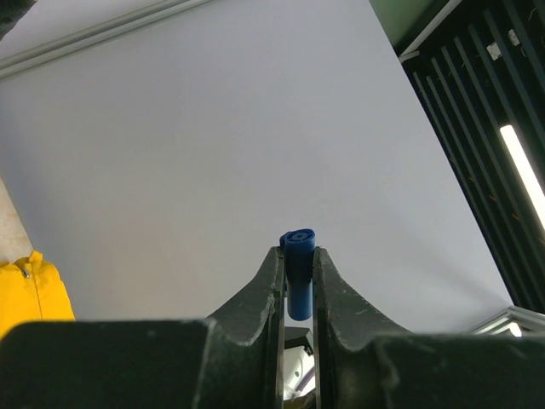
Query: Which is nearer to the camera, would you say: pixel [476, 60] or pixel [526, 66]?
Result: Pixel [526, 66]
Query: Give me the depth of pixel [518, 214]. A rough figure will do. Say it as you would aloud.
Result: Two hundred forty centimetres
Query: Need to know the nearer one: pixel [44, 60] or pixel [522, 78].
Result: Pixel [44, 60]
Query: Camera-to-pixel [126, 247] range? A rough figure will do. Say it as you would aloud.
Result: Eighty-six centimetres
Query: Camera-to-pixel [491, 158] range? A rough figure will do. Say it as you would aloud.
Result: Two hundred forty-two centimetres
